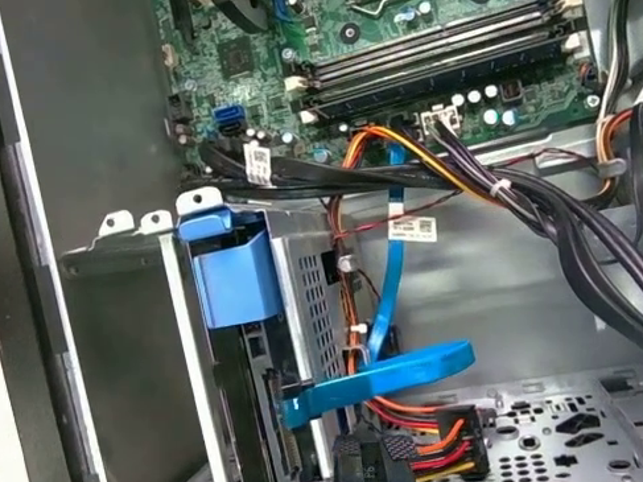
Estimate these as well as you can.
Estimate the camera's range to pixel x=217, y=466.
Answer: In this image, the depth of pixel x=217, y=466 is roughly 18.8cm.
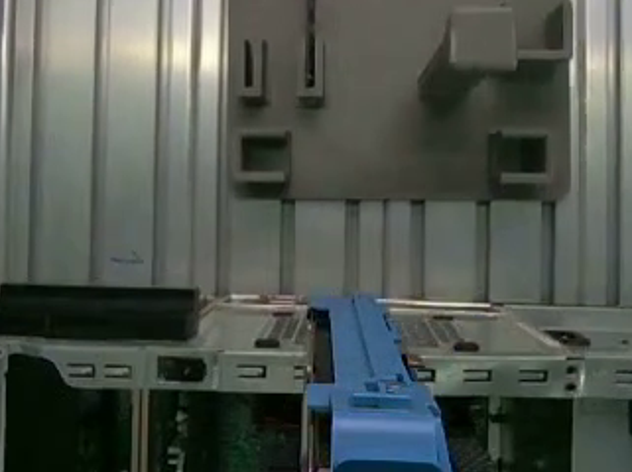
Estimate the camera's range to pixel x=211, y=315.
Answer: In this image, the depth of pixel x=211, y=315 is roughly 40.8cm.
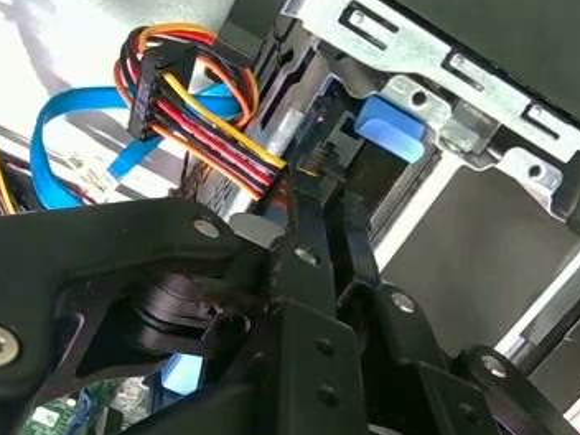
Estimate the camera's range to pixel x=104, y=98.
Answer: In this image, the depth of pixel x=104, y=98 is roughly 18.8cm.
